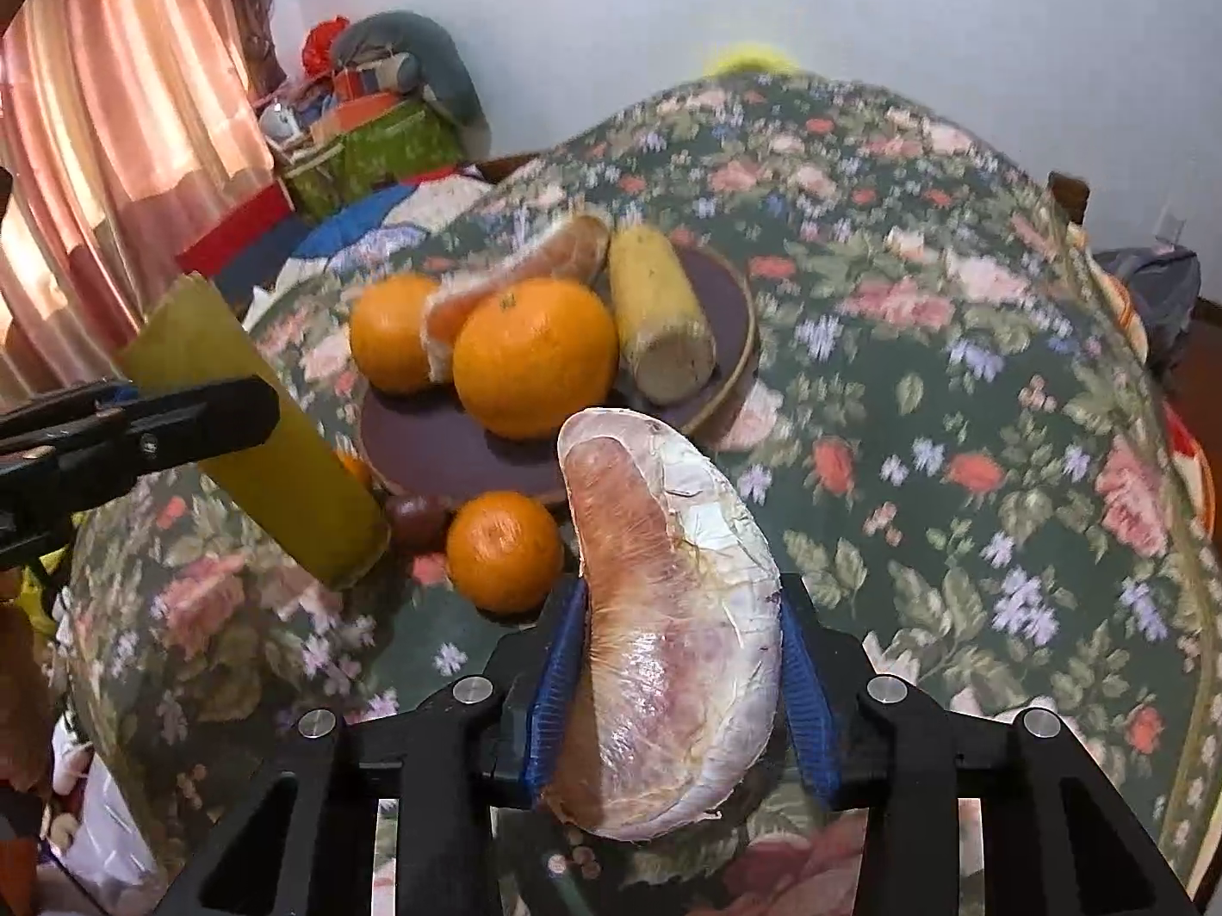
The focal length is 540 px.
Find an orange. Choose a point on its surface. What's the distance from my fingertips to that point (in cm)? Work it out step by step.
Where the fingertips would meet: at (677, 608), depth ~ 12.9 cm
Orange: at (538, 346), depth ~ 18.0 cm
Forward = object depth - fingertip depth = 18.0 - 12.9 = 5.1 cm
Right of the fingertips ~ -4.8 cm
Down from the fingertips ~ -7.7 cm
Total distance = sqrt(forward**2 + right**2 + down**2) = sqrt(5.1**2 + (-4.8)**2 + (-7.7)**2) = 10.4 cm
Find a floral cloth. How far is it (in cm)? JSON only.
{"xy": [945, 443], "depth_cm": 20.0}
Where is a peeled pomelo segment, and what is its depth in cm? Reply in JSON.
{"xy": [672, 715], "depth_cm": 9.2}
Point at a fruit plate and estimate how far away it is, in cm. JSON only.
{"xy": [423, 447], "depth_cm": 22.5}
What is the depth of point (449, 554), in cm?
15.3
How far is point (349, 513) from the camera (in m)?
0.147
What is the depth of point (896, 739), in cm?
6.4
